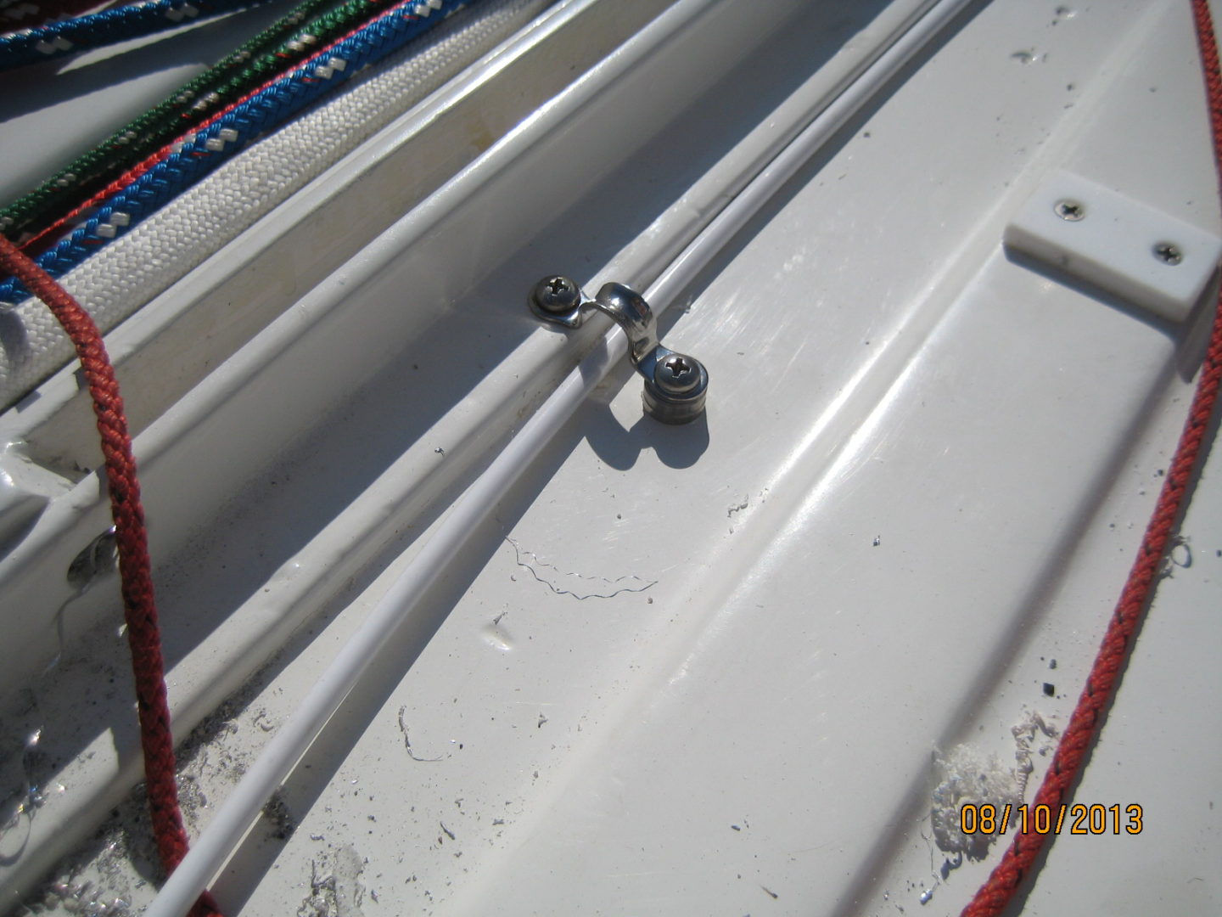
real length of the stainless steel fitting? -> approximately 1.8 in
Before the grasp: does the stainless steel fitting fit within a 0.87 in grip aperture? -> yes
